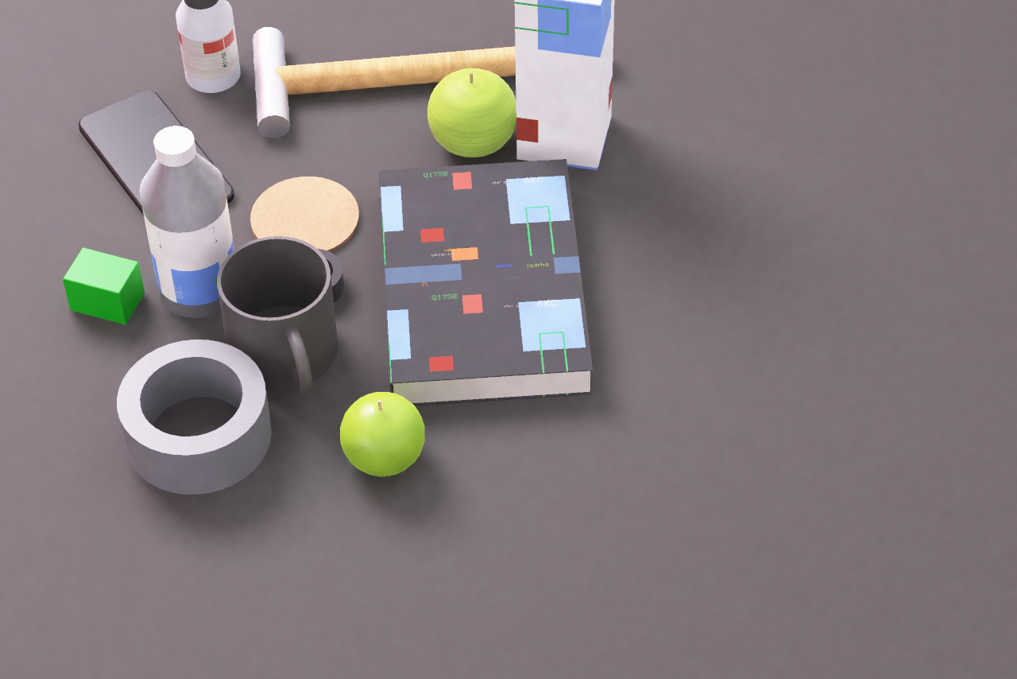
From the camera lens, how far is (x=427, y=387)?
177.2 centimetres

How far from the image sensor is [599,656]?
5.370ft

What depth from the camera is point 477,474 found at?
174.2 centimetres

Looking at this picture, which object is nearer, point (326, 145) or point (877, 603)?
point (877, 603)

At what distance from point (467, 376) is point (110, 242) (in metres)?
0.340

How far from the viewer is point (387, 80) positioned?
1.997 meters

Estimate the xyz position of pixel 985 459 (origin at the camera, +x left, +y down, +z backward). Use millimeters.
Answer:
(-356, 89, -1744)

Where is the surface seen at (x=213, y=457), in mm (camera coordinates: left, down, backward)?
(215, 86, -1704)

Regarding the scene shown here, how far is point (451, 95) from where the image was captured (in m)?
1.912

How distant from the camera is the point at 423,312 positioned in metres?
1.807

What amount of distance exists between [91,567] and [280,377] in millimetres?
208

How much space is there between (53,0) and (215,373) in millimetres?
498

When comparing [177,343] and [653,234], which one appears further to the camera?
[653,234]

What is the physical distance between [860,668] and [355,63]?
2.303ft

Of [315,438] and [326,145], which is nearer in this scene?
[315,438]

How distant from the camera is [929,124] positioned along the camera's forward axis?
1975 millimetres

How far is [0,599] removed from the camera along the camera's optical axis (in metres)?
1.675
